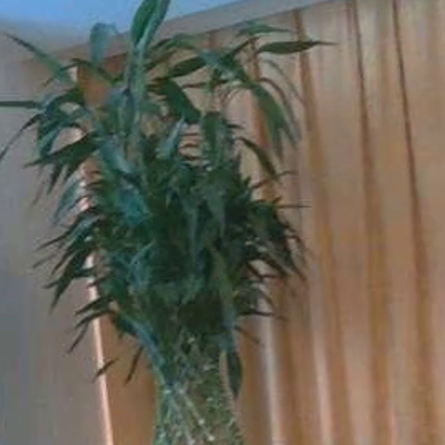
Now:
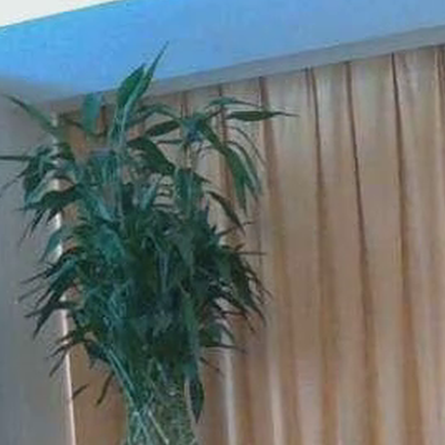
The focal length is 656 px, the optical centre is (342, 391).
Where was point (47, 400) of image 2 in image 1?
[77, 378]
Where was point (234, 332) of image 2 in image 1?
[274, 298]
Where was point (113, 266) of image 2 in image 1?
[134, 226]
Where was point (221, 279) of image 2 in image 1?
[257, 238]
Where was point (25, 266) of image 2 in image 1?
[40, 230]
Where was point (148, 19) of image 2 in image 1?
out of view
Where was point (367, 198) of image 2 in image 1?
[419, 141]
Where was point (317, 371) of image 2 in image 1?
[367, 338]
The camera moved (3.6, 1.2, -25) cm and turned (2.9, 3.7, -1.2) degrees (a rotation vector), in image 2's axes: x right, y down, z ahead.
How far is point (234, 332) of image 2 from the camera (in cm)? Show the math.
Same point in image 1: (274, 298)
Lens distortion: small
With the camera's turn undone = (274, 298) rotated by (-2.9, -3.7, 1.2) degrees = (233, 329)
Disparity in y = 329 - 332 = -3 px, too small to triangulate
Depth: about 270.9 cm
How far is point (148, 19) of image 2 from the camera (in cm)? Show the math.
Same point in image 1: out of view, so can't triangulate
Depth: about 205.8 cm
